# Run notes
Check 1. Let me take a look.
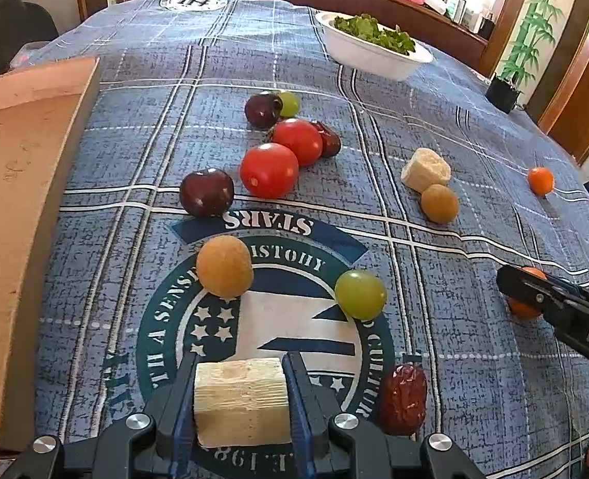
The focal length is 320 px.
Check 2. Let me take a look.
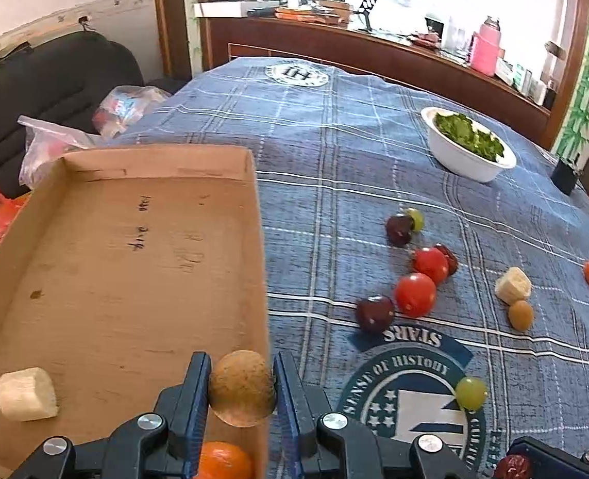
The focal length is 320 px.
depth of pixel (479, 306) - 24.6 cm
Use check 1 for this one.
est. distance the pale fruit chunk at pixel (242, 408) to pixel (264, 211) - 11.3 cm
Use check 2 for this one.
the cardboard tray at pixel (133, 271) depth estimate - 22.0 cm
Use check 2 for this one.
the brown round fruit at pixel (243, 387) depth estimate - 9.8 cm
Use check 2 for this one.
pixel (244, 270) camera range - 23.8 cm
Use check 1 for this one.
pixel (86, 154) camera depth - 18.3 cm
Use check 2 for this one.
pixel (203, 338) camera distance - 19.4 cm
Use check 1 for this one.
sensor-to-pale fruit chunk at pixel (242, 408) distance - 9.0 cm
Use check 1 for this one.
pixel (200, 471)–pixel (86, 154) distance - 20.7 cm
